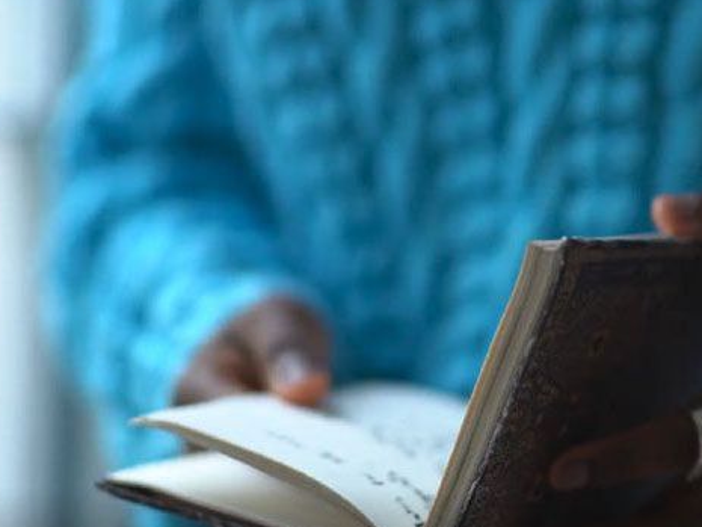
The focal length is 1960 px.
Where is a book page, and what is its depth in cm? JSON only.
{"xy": [331, 453], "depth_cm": 64.2}
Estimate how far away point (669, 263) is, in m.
0.64
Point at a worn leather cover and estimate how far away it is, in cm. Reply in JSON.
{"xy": [597, 382], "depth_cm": 63.4}
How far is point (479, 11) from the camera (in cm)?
81.5
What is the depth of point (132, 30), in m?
0.91
